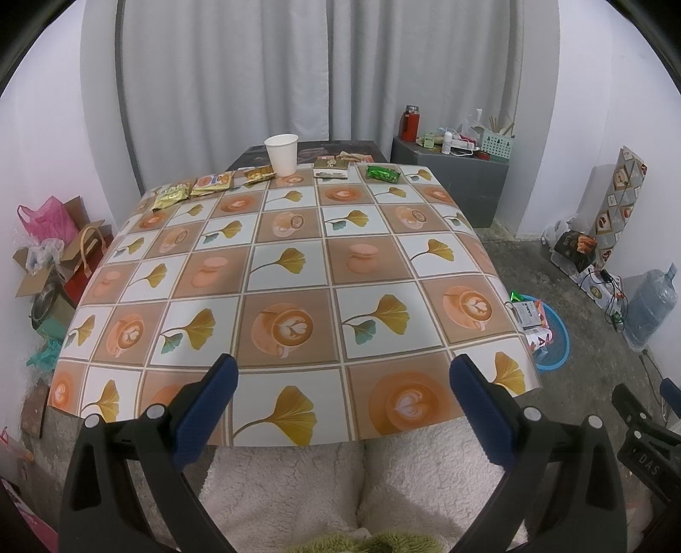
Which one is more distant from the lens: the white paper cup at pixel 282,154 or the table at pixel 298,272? the white paper cup
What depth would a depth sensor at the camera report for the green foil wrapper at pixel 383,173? 0.521 m
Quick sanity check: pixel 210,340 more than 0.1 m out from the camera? yes
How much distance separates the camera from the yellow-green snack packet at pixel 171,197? 0.481 m
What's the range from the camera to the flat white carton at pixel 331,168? 0.521 m
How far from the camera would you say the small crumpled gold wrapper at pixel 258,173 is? 0.522 m
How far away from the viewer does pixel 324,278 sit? 0.309 m
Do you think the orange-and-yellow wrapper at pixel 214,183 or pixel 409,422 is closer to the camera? pixel 409,422
